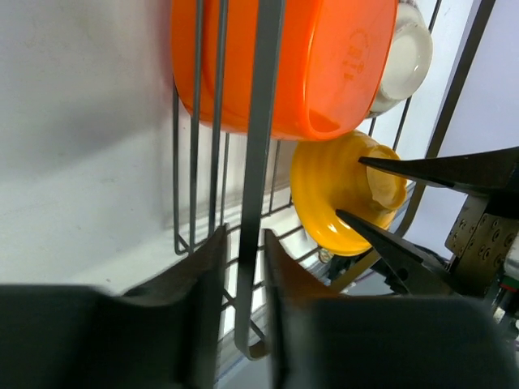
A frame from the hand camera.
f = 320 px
Q: How far across, left or right, is the orange bowl at pixel (336,40) from the jaws?
A: right 3.9 cm
Q: what's the forward distance to the yellow bowl at pixel (330,181) from the fingertips along the approach axis
A: 8.0 cm
Q: Camera view: the yellow bowl at pixel (330,181) left or right of the gripper?
A: right
Q: How far is the orange bowl at pixel (336,40) in front of your fingers, counting only the direction they point?
A: 6.1 cm
